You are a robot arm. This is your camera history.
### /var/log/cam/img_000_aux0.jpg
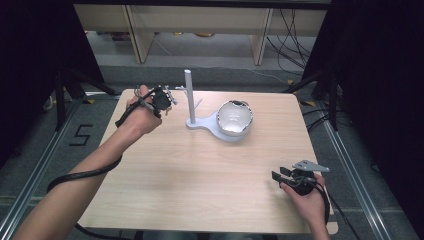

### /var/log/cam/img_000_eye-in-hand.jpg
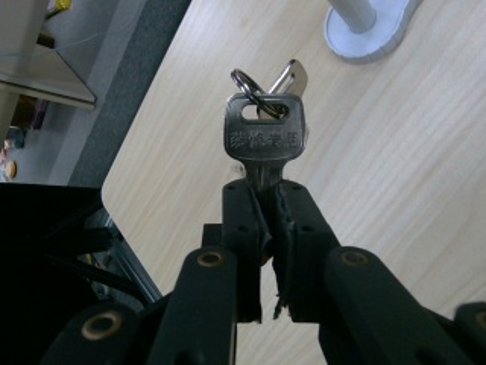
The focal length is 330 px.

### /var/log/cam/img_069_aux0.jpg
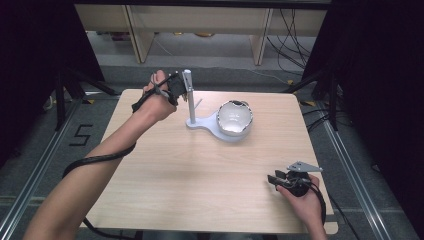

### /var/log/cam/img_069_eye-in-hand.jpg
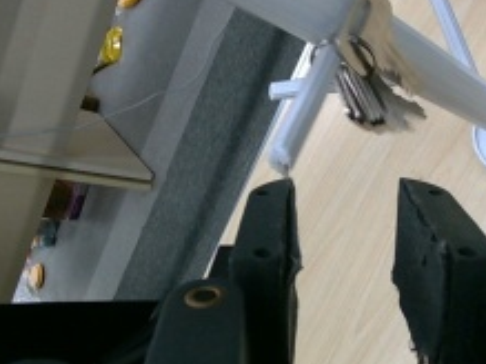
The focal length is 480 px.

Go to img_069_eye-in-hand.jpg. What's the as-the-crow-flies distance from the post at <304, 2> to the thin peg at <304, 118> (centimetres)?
approx. 3.1 centimeters

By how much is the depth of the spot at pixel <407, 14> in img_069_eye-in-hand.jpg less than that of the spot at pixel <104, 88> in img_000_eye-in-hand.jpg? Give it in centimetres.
124.0 centimeters

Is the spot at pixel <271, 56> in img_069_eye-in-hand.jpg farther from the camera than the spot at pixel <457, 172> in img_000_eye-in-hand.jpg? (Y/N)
Y

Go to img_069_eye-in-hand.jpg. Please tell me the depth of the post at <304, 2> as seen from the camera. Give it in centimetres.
approx. 12.2 centimeters

